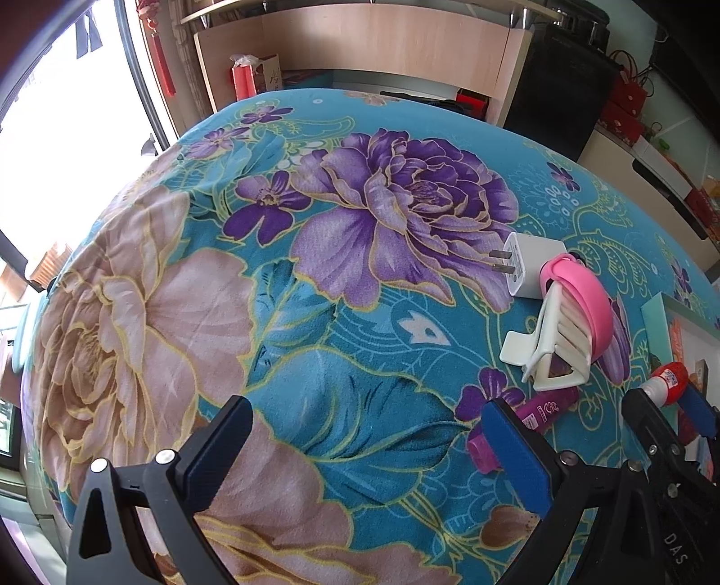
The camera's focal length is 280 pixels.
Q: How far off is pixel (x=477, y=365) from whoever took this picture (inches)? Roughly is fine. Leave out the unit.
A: 6
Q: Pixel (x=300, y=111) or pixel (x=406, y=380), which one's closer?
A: pixel (x=406, y=380)
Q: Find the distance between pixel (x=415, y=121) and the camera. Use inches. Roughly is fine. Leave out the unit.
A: 10
